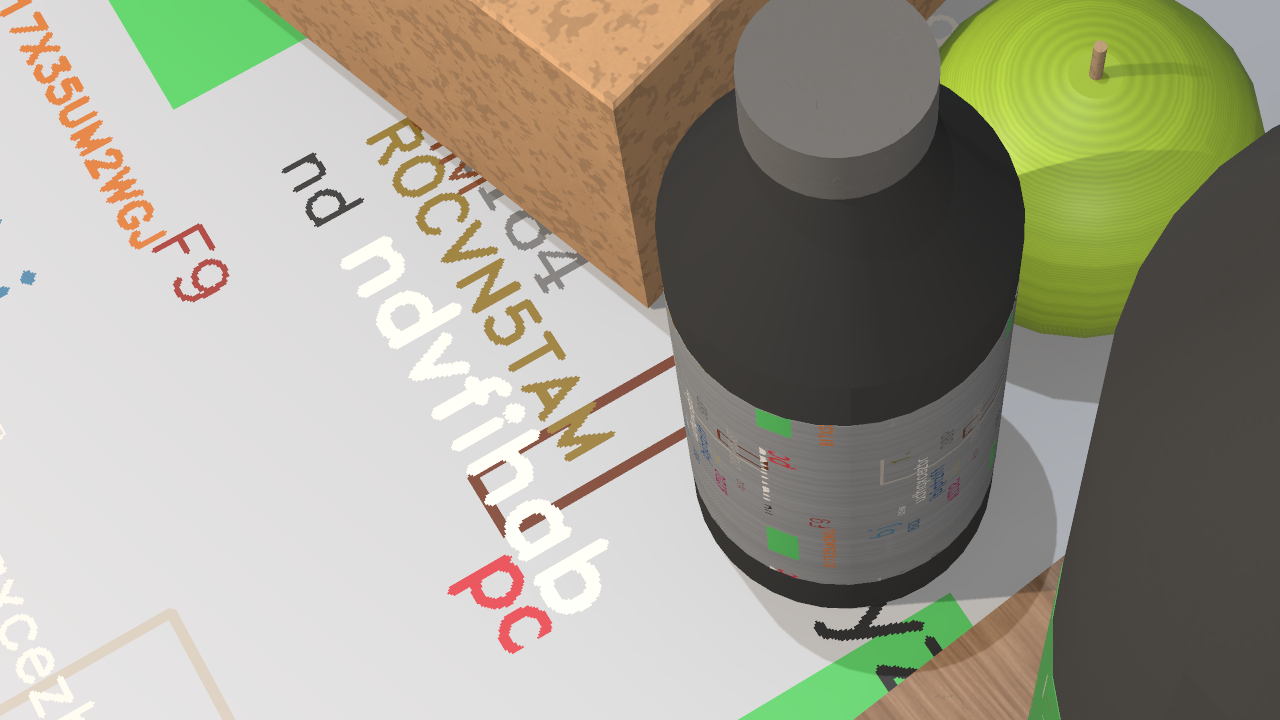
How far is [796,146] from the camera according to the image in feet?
1.215

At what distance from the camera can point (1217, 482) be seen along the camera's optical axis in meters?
0.252

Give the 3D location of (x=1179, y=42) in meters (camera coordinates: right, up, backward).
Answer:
(0.101, 0.060, -0.485)

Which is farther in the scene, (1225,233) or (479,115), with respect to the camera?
(479,115)

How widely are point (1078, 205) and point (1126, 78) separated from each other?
25 millimetres

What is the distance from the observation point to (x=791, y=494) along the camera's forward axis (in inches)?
17.93

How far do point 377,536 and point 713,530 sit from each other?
0.069 metres

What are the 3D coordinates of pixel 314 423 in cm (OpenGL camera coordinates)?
(-6.7, -1.3, -53.5)

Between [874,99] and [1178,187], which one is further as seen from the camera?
[1178,187]

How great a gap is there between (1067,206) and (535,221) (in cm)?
12.4

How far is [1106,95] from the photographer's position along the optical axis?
477 mm

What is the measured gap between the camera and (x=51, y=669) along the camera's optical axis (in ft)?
1.697

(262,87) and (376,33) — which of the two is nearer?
(376,33)

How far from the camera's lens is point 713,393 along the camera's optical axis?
434 mm

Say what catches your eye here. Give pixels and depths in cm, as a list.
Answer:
- bottle (841,303): 39.7 cm

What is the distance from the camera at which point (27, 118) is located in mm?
569

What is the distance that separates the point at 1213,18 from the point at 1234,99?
7.5 cm

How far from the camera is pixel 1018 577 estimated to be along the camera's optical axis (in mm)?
510
